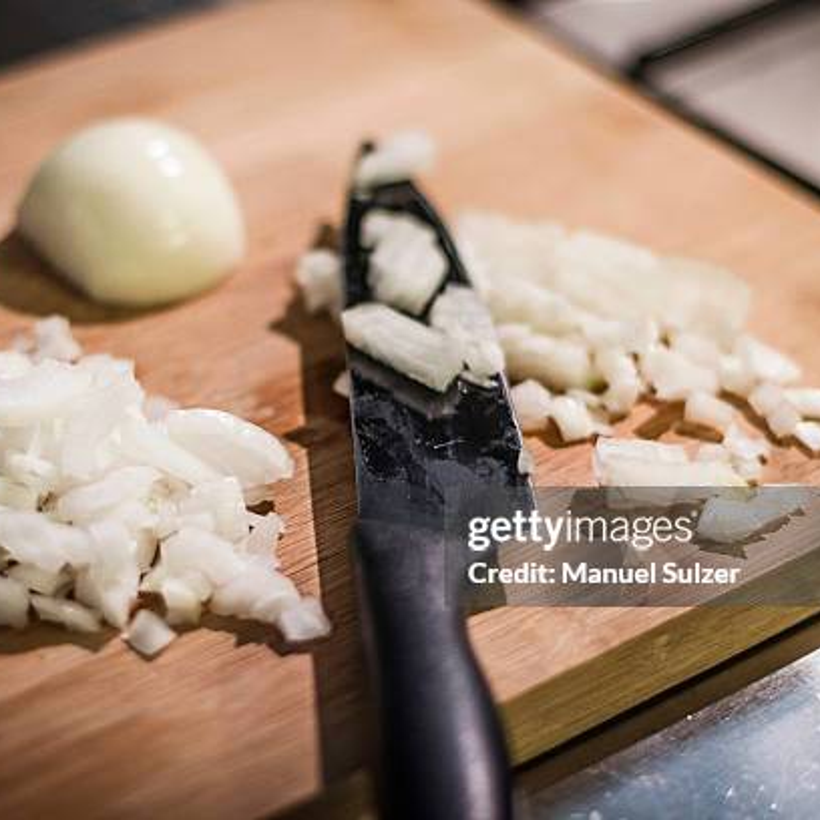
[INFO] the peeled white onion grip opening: 0.07m
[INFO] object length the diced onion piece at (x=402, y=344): 0.04m
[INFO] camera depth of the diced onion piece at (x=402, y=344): 0.54m
